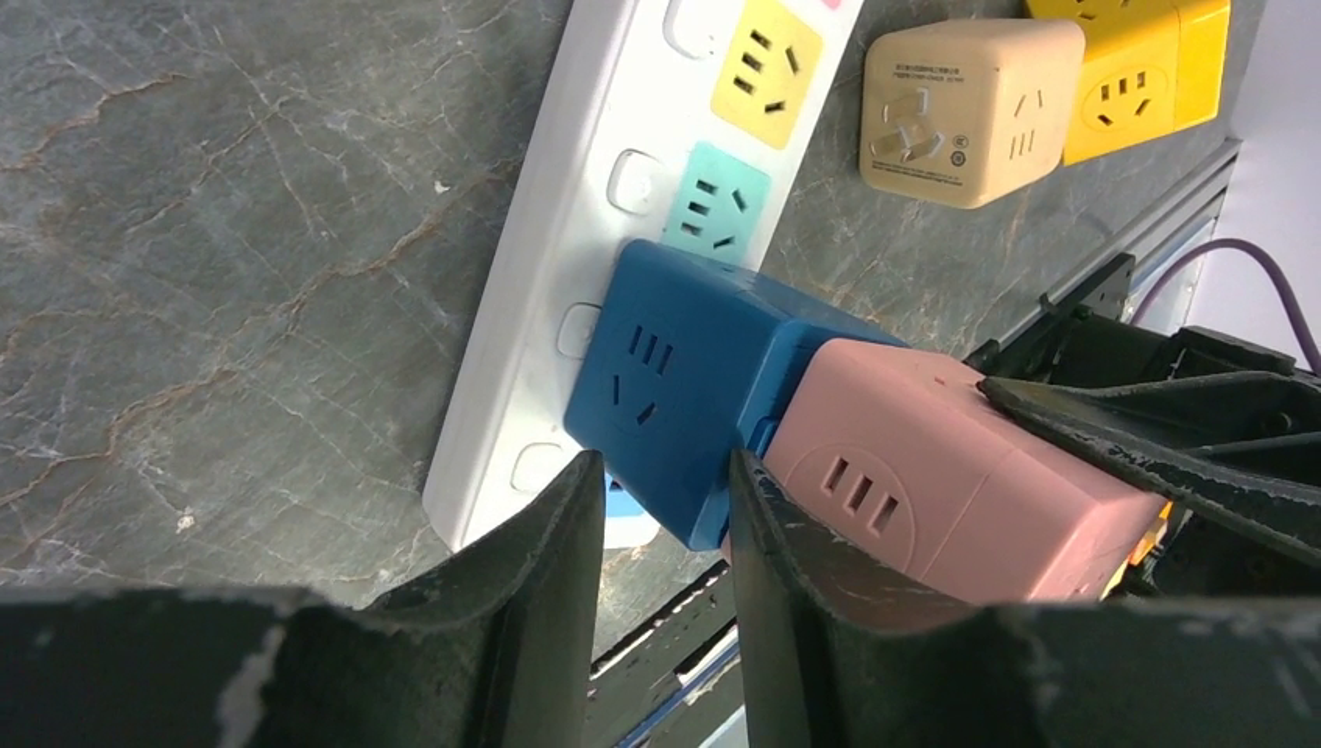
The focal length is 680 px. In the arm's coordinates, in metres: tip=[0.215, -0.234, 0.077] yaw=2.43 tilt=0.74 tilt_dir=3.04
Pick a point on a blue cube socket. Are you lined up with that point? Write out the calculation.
Blue cube socket: at (708, 338)
Where the gripper would land if lowered straight down: (551, 374)
Offset right in the image ≈ 0.018 m
Offset up in the image ≈ 0.022 m
Image right, in the arm's axes = (cos(yaw), sin(yaw)) = (cos(2.43), sin(2.43)) = (-0.757, 0.653)
Image up, in the arm's axes = (-sin(yaw), cos(yaw)) = (-0.653, -0.757)
Move = offset right × image right + offset up × image up = 0.018 × (-0.757, 0.653) + 0.022 × (-0.653, -0.757) = (-0.028, -0.005) m
Target = tip + move = (0.215, -0.234) + (-0.028, -0.005) = (0.187, -0.239) m
Distance to move = √((-0.028)² + (-0.005)²) = 0.028 m
Lined up (within 0.02 m)? 0.028 ≥ 0.02, so no
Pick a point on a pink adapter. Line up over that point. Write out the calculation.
Pink adapter: at (1007, 522)
Where the gripper would land if lowered straight down: (551, 374)
Offset right in the image ≈ 0.024 m
Offset up in the image ≈ 0.012 m (measured in the arm's xy plane; from this camera angle, the point appears below the landing spot)
Image right, in the arm's axes = (cos(yaw), sin(yaw)) = (cos(2.43), sin(2.43)) = (-0.757, 0.653)
Image up, in the arm's axes = (-sin(yaw), cos(yaw)) = (-0.653, -0.757)
Move = offset right × image right + offset up × image up = 0.024 × (-0.757, 0.653) + 0.012 × (-0.653, -0.757) = (-0.026, 0.007) m
Target = tip + move = (0.215, -0.234) + (-0.026, 0.007) = (0.189, -0.227) m
Distance to move = √((-0.026)² + 0.007²) = 0.027 m
Lined up to begin with (within 0.02 m)? 0.027 ≥ 0.02, so no
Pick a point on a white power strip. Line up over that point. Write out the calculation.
White power strip: at (648, 50)
Where the gripper would land if lowered straight down: (551, 374)
Offset right in the image ≈ 0.031 m
Offset up in the image ≈ 0.080 m
Image right, in the arm's axes = (cos(yaw), sin(yaw)) = (cos(2.43), sin(2.43)) = (-0.757, 0.653)
Image up, in the arm's axes = (-sin(yaw), cos(yaw)) = (-0.653, -0.757)
Move = offset right × image right + offset up × image up = 0.031 × (-0.757, 0.653) + 0.080 × (-0.653, -0.757) = (-0.076, -0.040) m
Target = tip + move = (0.215, -0.234) + (-0.076, -0.040) = (0.139, -0.274) m
Distance to move = √((-0.076)² + (-0.040)²) = 0.086 m
Lined up to begin with (within 0.02 m)? 0.086 ≥ 0.02, so no
